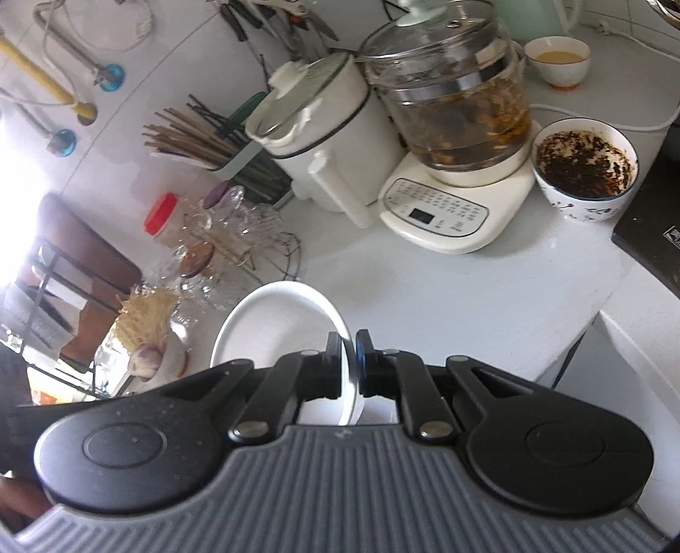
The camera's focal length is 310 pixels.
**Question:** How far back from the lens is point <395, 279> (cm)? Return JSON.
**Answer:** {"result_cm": 36.1}

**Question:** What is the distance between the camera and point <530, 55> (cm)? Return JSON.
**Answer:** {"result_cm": 35.6}

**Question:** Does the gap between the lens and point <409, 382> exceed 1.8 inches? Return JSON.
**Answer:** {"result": true}

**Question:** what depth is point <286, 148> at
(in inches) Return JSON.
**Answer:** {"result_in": 14.4}

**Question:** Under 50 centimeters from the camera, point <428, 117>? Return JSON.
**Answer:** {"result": true}

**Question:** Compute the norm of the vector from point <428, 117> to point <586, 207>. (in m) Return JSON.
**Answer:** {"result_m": 0.172}

